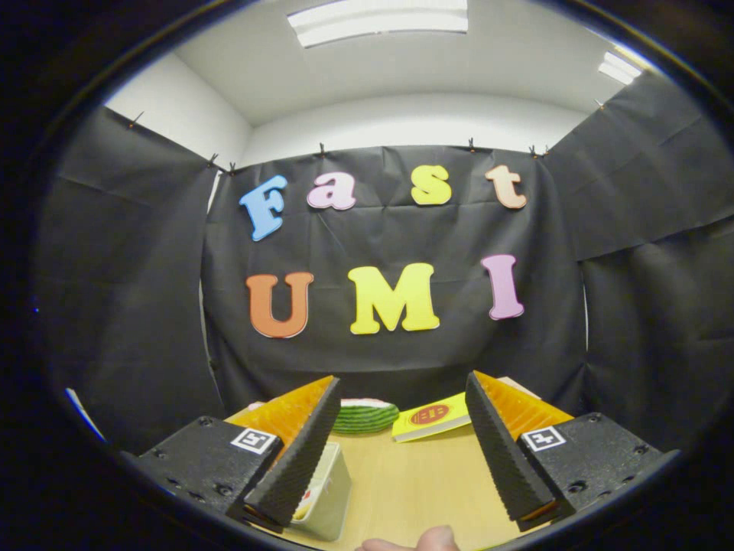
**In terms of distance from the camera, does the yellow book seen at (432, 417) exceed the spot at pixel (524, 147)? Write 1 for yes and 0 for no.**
0

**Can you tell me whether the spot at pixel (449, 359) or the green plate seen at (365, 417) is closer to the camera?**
the green plate seen at (365, 417)

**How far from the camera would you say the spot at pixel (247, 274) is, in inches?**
47.1 in

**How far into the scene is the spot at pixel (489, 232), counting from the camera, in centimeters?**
107.8 cm

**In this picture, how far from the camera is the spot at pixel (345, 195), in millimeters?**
1244 mm

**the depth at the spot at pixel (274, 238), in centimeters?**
123.3 cm

